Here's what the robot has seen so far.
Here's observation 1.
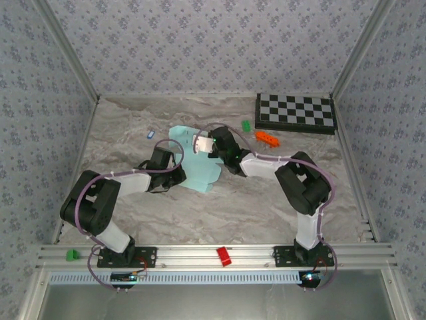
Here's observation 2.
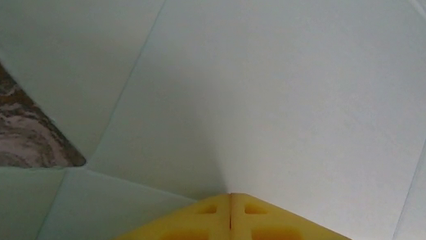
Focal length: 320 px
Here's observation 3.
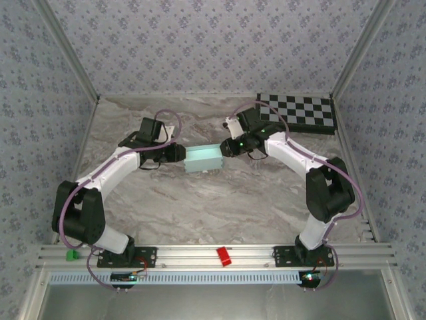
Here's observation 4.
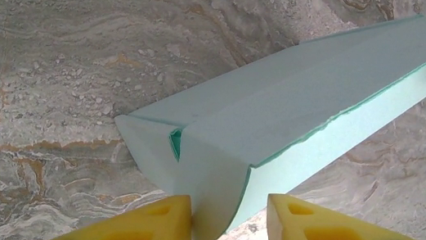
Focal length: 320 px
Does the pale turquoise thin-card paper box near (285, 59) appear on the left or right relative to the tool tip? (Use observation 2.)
Right
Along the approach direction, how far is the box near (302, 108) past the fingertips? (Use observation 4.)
22 millimetres
